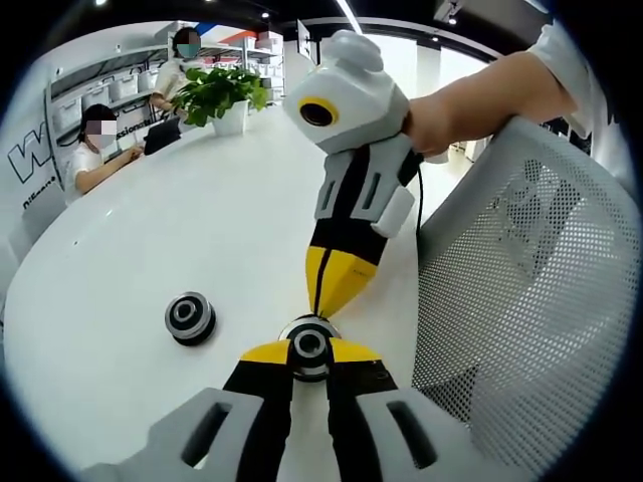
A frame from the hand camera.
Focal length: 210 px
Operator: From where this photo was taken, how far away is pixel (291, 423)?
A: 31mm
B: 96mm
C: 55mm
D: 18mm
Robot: B
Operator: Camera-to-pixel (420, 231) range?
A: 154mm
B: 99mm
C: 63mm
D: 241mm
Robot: D
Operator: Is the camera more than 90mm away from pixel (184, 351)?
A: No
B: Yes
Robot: B
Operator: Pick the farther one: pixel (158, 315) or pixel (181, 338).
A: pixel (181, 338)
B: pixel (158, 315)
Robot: B
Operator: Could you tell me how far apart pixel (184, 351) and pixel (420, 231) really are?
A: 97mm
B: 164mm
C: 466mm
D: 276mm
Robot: D
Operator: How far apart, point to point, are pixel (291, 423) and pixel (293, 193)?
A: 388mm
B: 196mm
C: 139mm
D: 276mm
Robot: D
